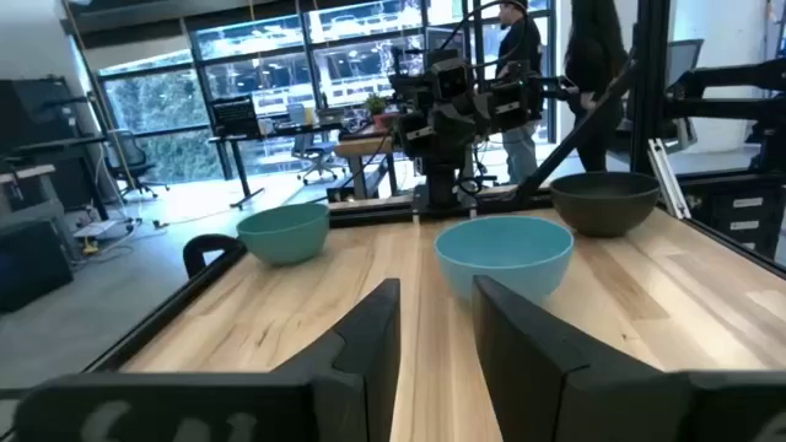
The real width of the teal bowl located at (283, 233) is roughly fourteen centimetres.
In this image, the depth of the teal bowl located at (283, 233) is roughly sixty centimetres.
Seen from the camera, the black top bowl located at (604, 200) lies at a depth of fifty-four centimetres.
